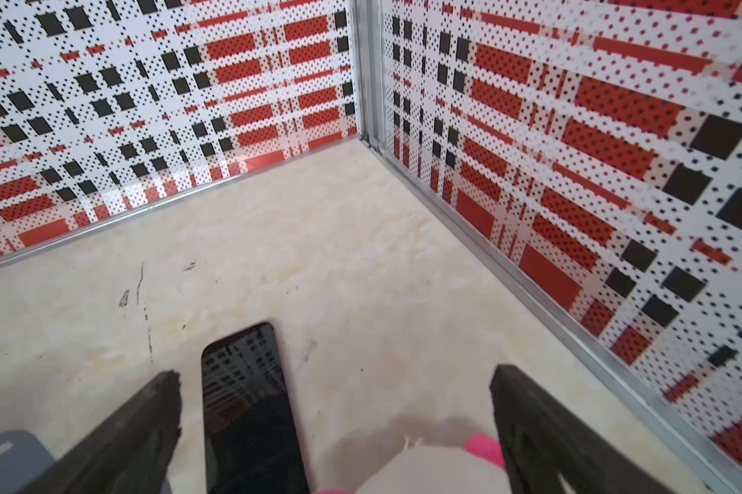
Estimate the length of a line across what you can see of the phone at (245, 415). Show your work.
Physical size ~ 7.6 cm
Endpoints: (203, 418), (292, 413)
Apparent size = sqrt((292 - 203)**2 + (418 - 413)**2) = 89 px
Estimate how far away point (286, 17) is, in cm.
47.8
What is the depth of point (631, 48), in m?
0.228
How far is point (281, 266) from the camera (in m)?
0.385
